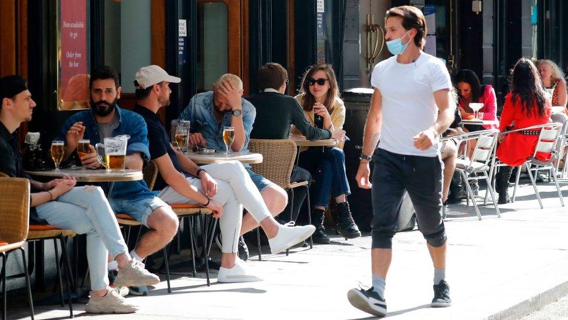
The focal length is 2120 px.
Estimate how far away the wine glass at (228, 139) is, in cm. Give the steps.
Edges: (228, 126), (228, 152)
Actual span ≈ 19.1 cm
Apparent span = 152 - 126 = 26 px
Distance = focal length · actual span / apparent span = 2120 · 19.1 / 26 = 1557.4 cm
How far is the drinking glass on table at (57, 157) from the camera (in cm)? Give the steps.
Edges: (57, 140), (57, 170)
Actual span ≈ 18.0 cm
Apparent span = 170 - 140 = 30 px
Distance = focal length · actual span / apparent span = 2120 · 18.0 / 30 = 1272.0 cm
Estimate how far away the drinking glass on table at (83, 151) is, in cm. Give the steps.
Edges: (83, 139), (83, 160)
Actual span ≈ 13.2 cm
Apparent span = 160 - 139 = 21 px
Distance = focal length · actual span / apparent span = 2120 · 13.2 / 21 = 1332.6 cm
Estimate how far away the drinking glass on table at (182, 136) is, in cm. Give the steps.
Edges: (183, 121), (181, 151)
Actual span ≈ 21.7 cm
Apparent span = √((183 - 181)² + (151 - 121)²) = 30 px
Distance = focal length · actual span / apparent span = 2120 · 21.7 / 30 = 1533.5 cm
